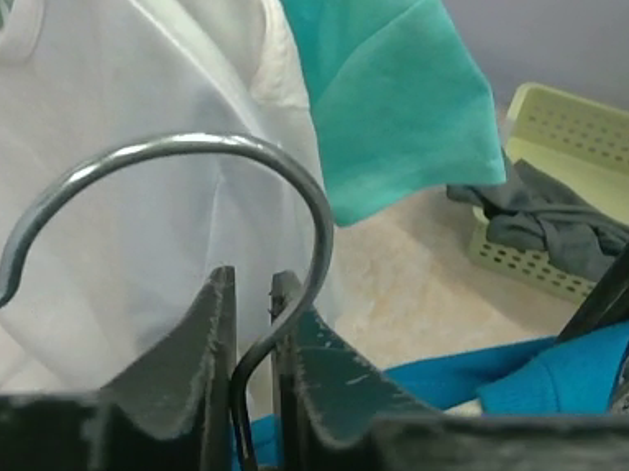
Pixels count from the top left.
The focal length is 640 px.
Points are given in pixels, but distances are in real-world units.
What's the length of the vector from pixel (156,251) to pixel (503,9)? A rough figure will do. About 624 millimetres
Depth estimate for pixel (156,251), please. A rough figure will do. About 325 millimetres
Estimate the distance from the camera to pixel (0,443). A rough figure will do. About 32 millimetres
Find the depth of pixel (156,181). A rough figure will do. About 288 millimetres
